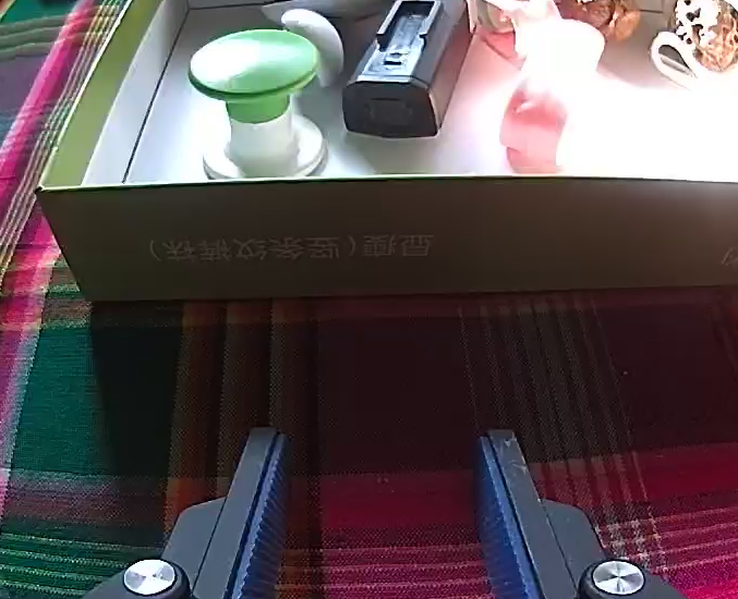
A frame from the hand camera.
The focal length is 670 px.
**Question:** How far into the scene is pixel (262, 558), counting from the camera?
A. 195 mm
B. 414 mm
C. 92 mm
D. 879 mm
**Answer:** C. 92 mm

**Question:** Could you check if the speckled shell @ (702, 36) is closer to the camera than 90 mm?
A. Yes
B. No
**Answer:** B. No

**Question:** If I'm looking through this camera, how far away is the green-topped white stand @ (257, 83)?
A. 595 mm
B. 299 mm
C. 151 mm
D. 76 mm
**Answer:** C. 151 mm

